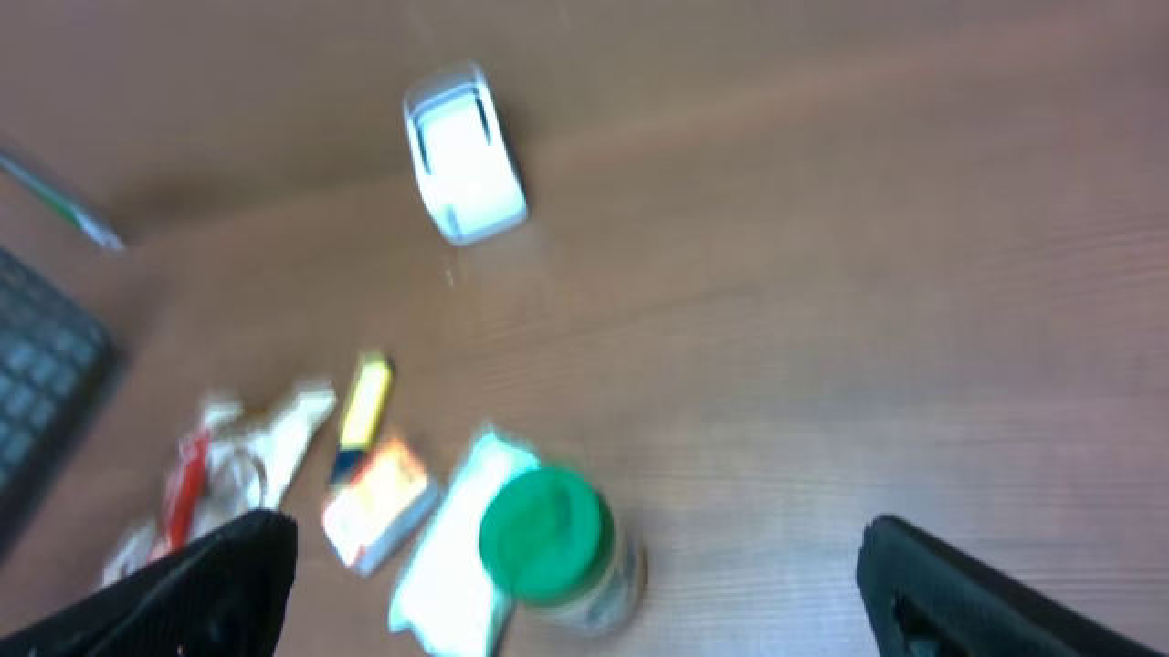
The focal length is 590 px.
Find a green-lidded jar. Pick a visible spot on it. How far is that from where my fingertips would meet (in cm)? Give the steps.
Where the fingertips would meet: pixel (578, 542), depth ~ 9.5 cm
Green-lidded jar: pixel (561, 557), depth ~ 27.3 cm
Forward = object depth - fingertip depth = 27.3 - 9.5 = 17.8 cm
Right of the fingertips ~ -0.8 cm
Down from the fingertips ~ 7.2 cm
Distance = sqrt(forward**2 + right**2 + down**2) = sqrt(17.8**2 + (-0.8)**2 + 7.2**2) = 19.2 cm
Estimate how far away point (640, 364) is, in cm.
42.4
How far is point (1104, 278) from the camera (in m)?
0.344
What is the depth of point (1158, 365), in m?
0.307
